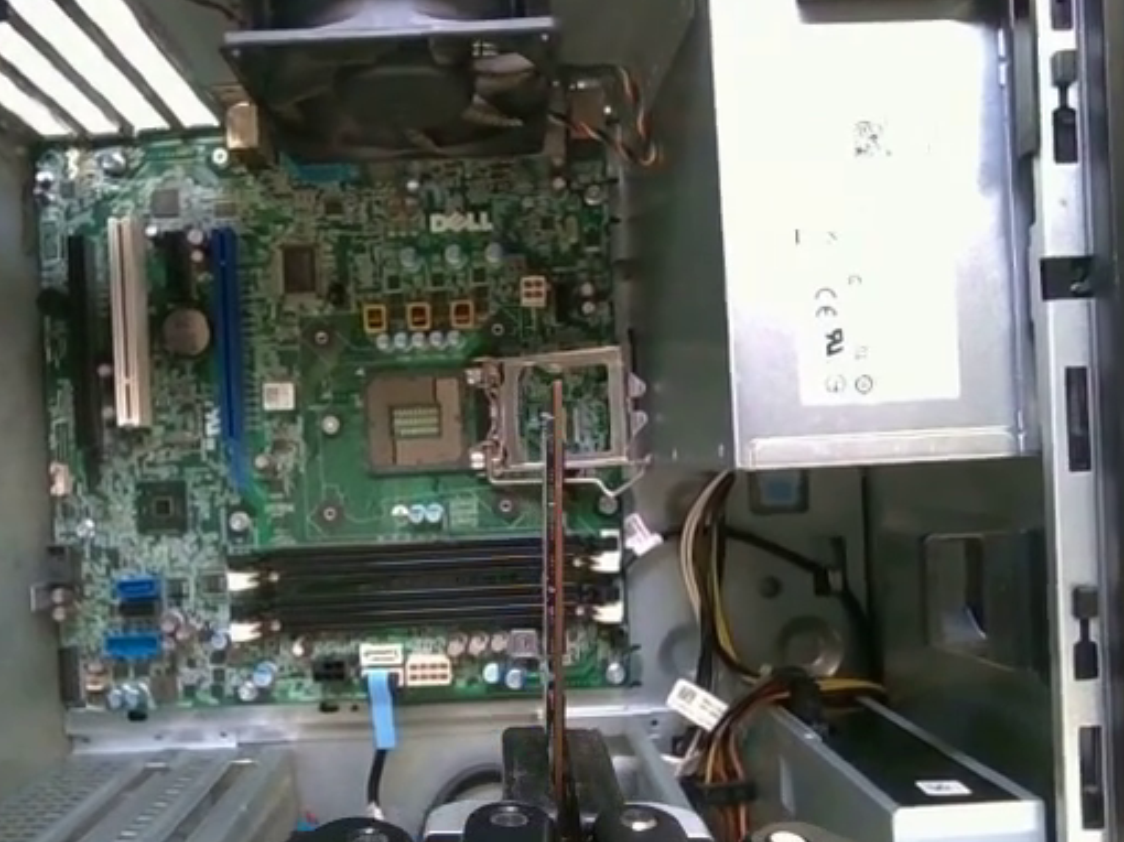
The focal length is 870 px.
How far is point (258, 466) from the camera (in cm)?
36.2
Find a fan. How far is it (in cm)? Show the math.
Location: (382, 60)
Endpoints: (228, 55), (552, 55)
Size in the image = 552 - 228 = 324 px
Real size ≈ 8.9 cm
Depth = focal length · real size / size in the image = 870 · 8.9 / 324 = 23.9 cm
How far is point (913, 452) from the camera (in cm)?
22.9
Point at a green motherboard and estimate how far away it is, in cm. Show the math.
Location: (298, 444)
Endpoints: (50, 428), (631, 415)
Size in the image = √((631 - 50)² + (428 - 415)²) = 581 px
Real size ≈ 24.6 cm
Depth = focal length · real size / size in the image = 870 · 24.6 / 581 = 36.8 cm
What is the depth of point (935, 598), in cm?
23.2
